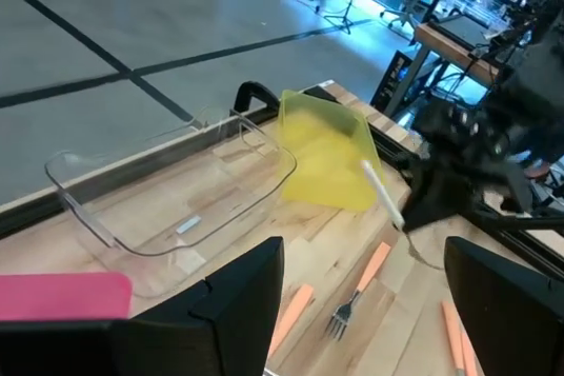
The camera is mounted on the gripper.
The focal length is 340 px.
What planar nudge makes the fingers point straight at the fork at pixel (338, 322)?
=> left: 0 inches / down: 10 inches
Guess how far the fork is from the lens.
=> approximately 18 inches
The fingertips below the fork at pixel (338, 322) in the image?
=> no
